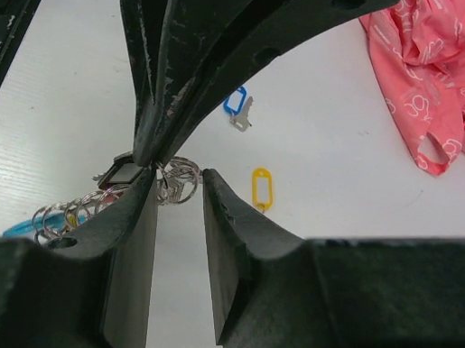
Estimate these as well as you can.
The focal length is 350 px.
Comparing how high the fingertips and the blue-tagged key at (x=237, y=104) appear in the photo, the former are lower.
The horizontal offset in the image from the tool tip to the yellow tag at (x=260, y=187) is 86 mm right.
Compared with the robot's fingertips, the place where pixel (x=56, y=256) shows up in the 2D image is lower.
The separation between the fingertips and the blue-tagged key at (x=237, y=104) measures 288 mm.
